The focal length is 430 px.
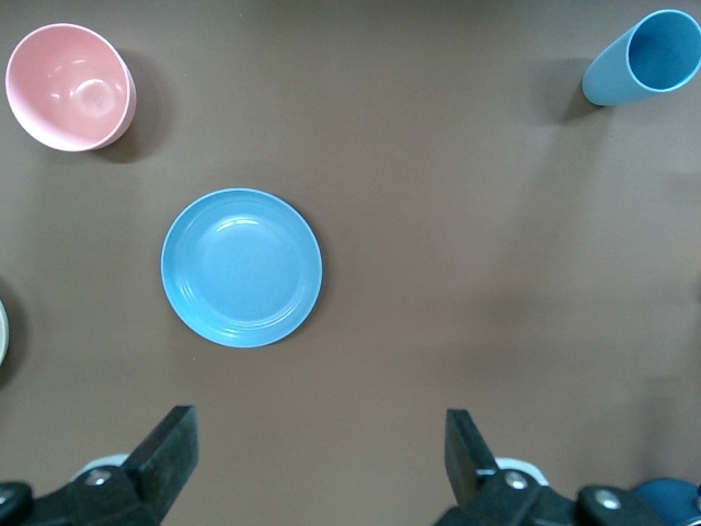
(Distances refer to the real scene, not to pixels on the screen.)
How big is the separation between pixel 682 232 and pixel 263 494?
25.78 inches

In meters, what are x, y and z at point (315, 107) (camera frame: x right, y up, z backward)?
(-0.046, 0.193, -0.520)

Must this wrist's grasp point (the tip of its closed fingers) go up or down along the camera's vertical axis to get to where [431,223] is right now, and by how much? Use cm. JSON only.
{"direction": "up", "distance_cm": 11.3}

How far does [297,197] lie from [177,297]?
196mm

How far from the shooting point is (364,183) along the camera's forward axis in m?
0.531

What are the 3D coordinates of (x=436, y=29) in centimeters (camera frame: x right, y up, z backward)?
(10.1, 28.6, -51.0)

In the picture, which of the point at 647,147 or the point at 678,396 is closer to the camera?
the point at 647,147

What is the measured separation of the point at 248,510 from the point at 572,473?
0.449 metres

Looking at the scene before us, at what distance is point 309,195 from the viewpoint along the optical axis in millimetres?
532

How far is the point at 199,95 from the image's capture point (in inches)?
20.36

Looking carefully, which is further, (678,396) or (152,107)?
(678,396)

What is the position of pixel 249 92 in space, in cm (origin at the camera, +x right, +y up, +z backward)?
(-12.8, 21.1, -51.7)

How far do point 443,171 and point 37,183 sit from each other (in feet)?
1.670

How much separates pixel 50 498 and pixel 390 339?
467mm

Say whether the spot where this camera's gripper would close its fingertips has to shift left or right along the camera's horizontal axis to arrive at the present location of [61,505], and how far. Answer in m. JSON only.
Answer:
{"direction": "left", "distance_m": 0.057}

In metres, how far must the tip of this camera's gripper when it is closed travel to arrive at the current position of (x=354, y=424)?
0.432

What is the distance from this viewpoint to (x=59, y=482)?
1.883 feet

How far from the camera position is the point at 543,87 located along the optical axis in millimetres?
518

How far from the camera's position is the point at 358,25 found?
20.03 inches

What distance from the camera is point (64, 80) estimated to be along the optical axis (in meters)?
0.502

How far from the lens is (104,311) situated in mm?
547

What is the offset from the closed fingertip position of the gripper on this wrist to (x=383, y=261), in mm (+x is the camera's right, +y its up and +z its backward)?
(50, 64, -378)

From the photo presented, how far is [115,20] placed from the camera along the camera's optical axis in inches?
19.94

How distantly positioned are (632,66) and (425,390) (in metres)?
0.473

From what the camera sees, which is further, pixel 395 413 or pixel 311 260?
pixel 395 413
